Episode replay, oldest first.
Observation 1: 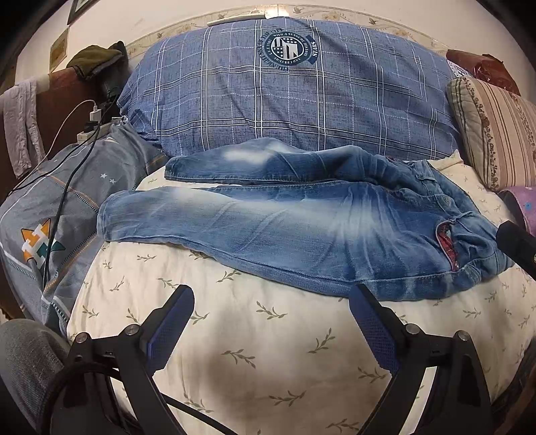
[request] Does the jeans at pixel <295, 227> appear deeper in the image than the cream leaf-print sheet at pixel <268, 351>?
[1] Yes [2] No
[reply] [1]
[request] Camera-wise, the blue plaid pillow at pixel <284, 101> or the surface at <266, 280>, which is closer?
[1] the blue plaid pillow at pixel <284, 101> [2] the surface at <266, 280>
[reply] [2]
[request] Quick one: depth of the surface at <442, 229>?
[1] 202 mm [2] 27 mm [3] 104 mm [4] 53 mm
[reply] [1]
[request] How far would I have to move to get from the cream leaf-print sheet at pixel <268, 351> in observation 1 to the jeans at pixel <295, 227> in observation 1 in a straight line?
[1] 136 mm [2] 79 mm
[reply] [1]
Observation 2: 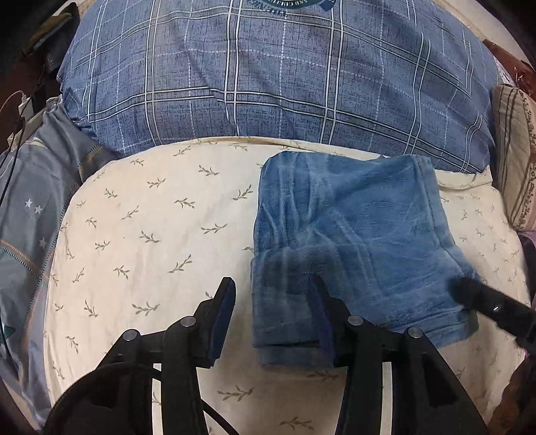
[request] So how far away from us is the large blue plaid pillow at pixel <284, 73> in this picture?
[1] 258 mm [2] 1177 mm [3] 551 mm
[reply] [1]
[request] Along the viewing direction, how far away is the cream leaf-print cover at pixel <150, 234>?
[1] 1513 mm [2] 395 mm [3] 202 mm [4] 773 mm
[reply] [3]
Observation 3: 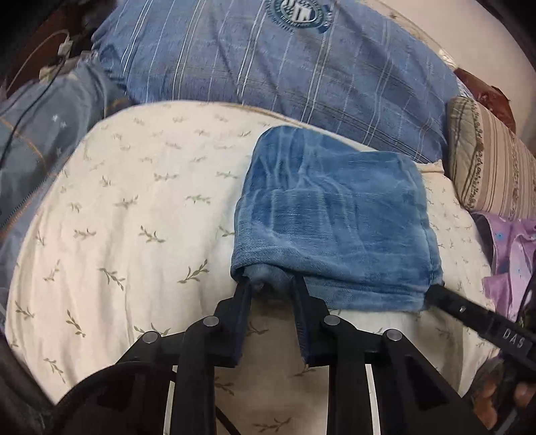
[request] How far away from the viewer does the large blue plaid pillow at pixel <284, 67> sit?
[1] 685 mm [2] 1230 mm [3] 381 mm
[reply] [3]
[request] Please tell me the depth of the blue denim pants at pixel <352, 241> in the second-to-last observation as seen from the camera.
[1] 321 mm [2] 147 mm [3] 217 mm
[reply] [2]
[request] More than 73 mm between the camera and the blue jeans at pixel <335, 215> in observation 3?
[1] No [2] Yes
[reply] [2]
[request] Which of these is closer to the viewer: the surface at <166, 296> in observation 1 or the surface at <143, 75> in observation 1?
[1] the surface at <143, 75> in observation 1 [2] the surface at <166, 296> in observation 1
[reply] [2]
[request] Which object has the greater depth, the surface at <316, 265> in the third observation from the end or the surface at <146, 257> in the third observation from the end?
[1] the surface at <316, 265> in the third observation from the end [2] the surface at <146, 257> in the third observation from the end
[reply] [2]
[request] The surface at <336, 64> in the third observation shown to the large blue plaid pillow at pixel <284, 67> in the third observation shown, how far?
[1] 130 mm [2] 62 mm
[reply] [1]
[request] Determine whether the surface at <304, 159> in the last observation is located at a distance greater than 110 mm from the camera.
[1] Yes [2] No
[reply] [1]
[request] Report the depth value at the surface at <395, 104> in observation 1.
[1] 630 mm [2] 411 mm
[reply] [2]
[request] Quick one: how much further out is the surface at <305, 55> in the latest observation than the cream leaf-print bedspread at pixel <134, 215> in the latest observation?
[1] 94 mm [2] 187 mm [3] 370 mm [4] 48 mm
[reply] [2]
